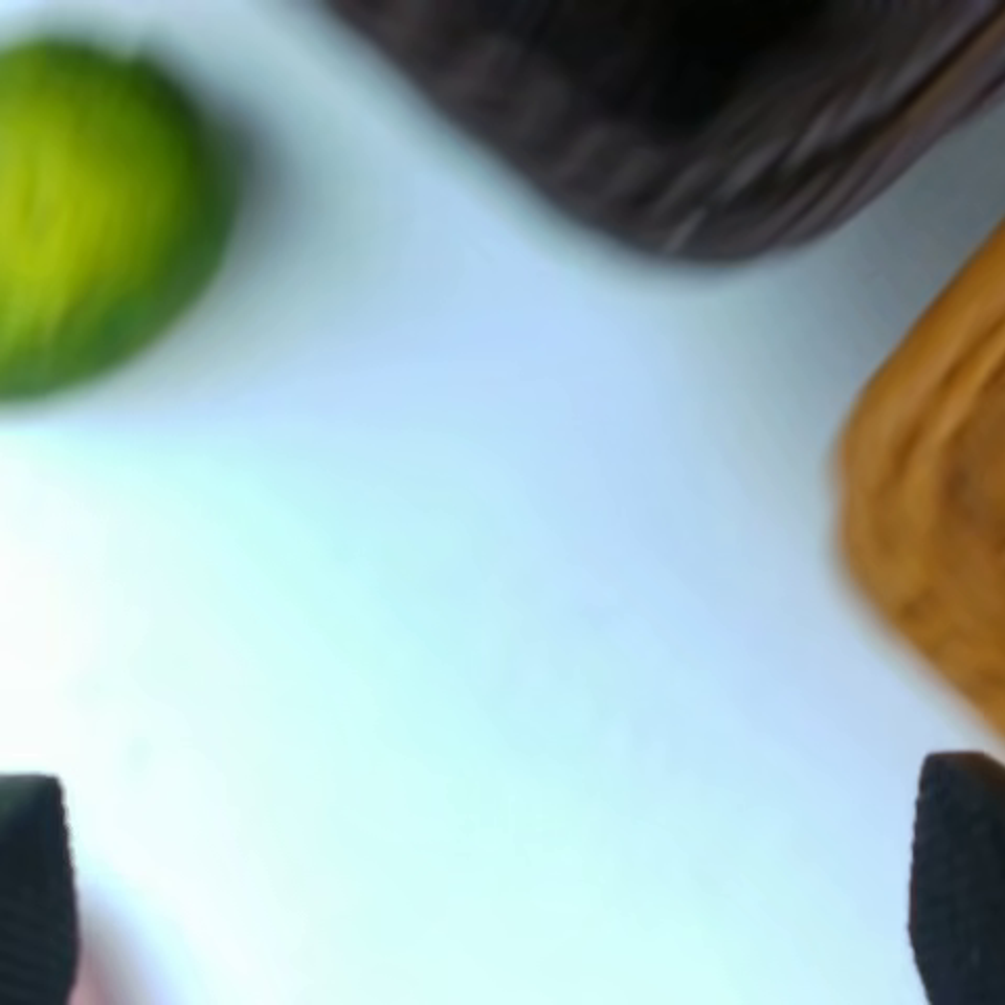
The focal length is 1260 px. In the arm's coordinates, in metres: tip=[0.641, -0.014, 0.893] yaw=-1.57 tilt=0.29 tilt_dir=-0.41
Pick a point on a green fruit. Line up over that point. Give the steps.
Green fruit: at (32, 214)
Spot straight below the gripper: (378, 555)
Gap right in the image ~ -0.060 m
Gap up in the image ~ 0.069 m
Image right, in the arm's axes = (cos(yaw), sin(yaw)) = (cos(-1.57), sin(-1.57)) = (0.001, -1.000)
Image up, in the arm's axes = (-sin(yaw), cos(yaw)) = (1.000, 0.001)
Move = gap right * image right + gap up * image up = -0.060 * (0.001, -1.000) + 0.069 * (1.000, 0.001) = (0.069, 0.060) m
Target = tip + move = (0.641, -0.014) + (0.069, 0.060) = (0.710, 0.046) m
Length of the move = sqrt(0.069**2 + 0.060**2) = 0.091 m
Already lined up (within 0.02 m)? 0.091 >= 0.02, so no
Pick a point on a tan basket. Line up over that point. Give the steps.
Tan basket: at (980, 440)
Spot straight below the gripper: (378, 555)
Gap right in the image ~ 0.133 m
Gap up in the image ~ 0.025 m
Image right, in the arm's axes = (cos(yaw), sin(yaw)) = (cos(-1.57), sin(-1.57)) = (0.001, -1.000)
Image up, in the arm's axes = (-sin(yaw), cos(yaw)) = (1.000, 0.001)
Move = gap right * image right + gap up * image up = 0.133 * (0.001, -1.000) + 0.025 * (1.000, 0.001) = (0.025, -0.133) m
Target = tip + move = (0.641, -0.014) + (0.025, -0.133) = (0.666, -0.147) m
Length of the move = sqrt(0.025**2 + (-0.133)**2) = 0.135 m
Already lined up (within 0.02 m)? 0.135 >= 0.02, so no
